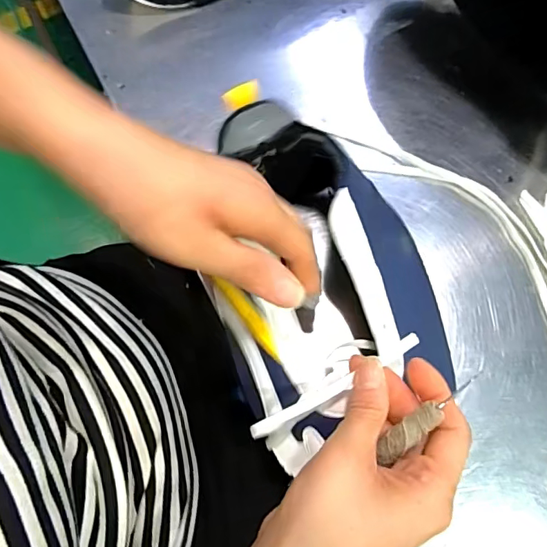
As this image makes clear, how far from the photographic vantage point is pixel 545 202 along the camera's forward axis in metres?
0.340

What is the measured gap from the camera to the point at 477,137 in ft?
1.200

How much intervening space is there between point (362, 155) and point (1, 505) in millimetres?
309

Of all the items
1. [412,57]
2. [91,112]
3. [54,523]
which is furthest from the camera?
[412,57]

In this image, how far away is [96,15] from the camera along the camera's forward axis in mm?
427

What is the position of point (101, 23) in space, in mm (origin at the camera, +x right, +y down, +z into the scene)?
(-144, -210, 424)

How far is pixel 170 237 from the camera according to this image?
21.6 cm

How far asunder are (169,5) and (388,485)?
0.409m

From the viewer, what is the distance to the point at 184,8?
1.388 feet

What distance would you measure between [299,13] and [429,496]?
1.265 ft

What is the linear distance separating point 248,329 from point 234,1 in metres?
0.299

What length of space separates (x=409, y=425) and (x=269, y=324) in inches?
3.72

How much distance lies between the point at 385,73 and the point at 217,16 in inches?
6.01

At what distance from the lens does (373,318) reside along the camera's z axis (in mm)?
274

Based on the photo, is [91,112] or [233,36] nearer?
[91,112]

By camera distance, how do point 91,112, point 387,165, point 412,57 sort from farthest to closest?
point 412,57
point 387,165
point 91,112

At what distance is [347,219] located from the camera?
10.61 inches

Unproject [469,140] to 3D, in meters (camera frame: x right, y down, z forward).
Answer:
(0.152, -0.102, 0.365)

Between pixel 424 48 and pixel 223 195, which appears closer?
pixel 223 195

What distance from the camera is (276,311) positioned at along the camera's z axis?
0.887 feet

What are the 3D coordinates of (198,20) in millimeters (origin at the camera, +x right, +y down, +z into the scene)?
(-63, -215, 422)

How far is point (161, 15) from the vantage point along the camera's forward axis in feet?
1.396
